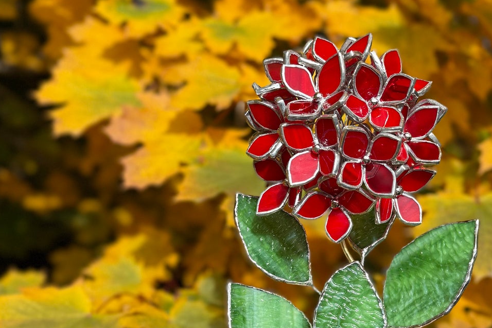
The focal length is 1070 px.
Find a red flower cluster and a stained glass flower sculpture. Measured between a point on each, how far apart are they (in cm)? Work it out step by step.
Red flower cluster: at (341, 135), depth ~ 57.2 cm
Stained glass flower sculpture: at (359, 192), depth ~ 60.0 cm
Difference in the image plane ~ 3.2 cm
Depth difference = 60.0 - 57.2 = 2.8 cm
Straight-line distance = sqrt(difference in the image plane**2 + depth difference**2) = sqrt(3.2**2 + 2.8**2) = 4.3 cm
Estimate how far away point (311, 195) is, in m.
0.591
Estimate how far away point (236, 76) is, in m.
0.840
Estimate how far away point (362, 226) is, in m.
0.622
